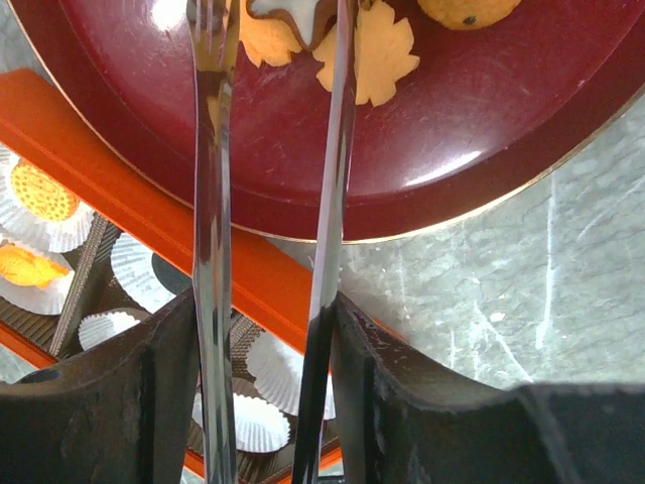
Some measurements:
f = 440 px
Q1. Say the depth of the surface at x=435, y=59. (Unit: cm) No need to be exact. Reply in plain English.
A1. Relative to the camera, the surface at x=435, y=59 sits at a depth of 20 cm.

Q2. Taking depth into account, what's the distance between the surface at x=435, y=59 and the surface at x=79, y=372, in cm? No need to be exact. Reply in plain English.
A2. The surface at x=435, y=59 and the surface at x=79, y=372 sit about 19 cm from each other.

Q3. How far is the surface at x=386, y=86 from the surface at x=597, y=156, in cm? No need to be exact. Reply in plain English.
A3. The direct distance between the surface at x=386, y=86 and the surface at x=597, y=156 works out to 10 cm.

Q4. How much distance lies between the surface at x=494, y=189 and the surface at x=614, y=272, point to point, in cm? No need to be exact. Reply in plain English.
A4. The direct distance between the surface at x=494, y=189 and the surface at x=614, y=272 works out to 9 cm.

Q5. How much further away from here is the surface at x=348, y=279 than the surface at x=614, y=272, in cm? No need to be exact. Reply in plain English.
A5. Seen from the camera, the surface at x=348, y=279 lies further off than the surface at x=614, y=272 by about 4 cm.

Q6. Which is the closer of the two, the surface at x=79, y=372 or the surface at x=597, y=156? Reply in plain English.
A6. Checking the surface at x=79, y=372 against the surface at x=597, y=156, the one with less depth is the surface at x=79, y=372.

